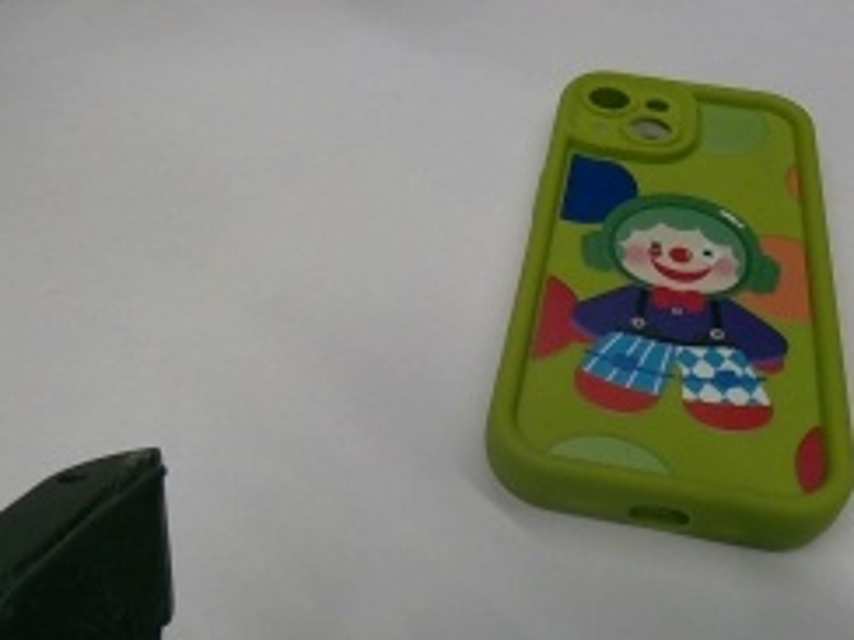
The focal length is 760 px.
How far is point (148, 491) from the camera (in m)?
0.082
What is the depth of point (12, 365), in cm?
18.6
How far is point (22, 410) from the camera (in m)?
0.178
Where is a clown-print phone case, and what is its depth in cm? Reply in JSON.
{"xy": [673, 410], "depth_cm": 16.4}
